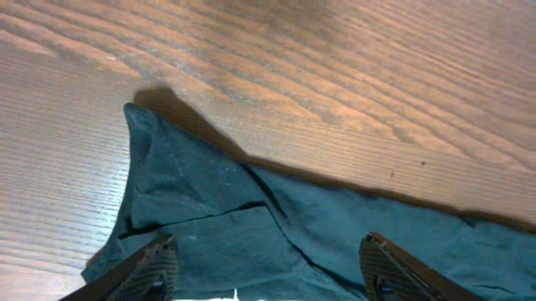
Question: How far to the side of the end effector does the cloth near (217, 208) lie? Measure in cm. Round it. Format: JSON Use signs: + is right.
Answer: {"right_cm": -4}

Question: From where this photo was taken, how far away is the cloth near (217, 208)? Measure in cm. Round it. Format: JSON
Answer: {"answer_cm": 23}

